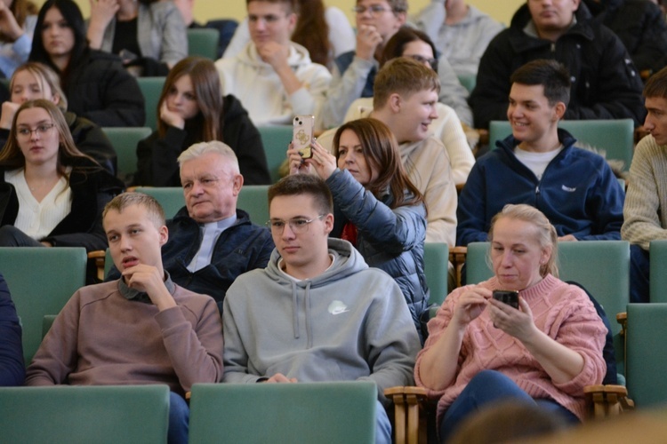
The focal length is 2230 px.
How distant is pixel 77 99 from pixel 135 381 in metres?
4.79

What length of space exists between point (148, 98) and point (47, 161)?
319cm

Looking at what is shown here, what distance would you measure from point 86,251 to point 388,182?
1210 mm

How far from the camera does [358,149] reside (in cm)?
712

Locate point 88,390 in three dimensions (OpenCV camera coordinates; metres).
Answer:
(-0.58, 0.40, 5.31)

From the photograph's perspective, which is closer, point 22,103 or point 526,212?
point 526,212

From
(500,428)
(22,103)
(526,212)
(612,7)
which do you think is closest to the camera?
(500,428)

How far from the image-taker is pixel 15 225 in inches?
326

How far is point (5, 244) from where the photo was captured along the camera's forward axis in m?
7.70

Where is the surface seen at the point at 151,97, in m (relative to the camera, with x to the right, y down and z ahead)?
(-0.94, -0.64, 11.51)

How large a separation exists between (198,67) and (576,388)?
4.21m

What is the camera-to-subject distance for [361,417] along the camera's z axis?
514cm

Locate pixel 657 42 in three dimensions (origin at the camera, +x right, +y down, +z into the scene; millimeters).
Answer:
(1671, -928, 11500)

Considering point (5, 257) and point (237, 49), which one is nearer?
point (5, 257)

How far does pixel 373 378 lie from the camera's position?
19.4ft

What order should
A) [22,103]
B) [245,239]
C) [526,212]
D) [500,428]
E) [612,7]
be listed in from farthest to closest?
[612,7], [22,103], [245,239], [526,212], [500,428]

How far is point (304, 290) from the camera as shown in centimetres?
627

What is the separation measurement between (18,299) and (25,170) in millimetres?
1339

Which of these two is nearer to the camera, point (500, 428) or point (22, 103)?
point (500, 428)

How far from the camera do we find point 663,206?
7797 mm

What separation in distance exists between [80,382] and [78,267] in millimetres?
1110

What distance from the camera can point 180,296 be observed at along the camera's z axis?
6383mm

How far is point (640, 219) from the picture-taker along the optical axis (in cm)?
768
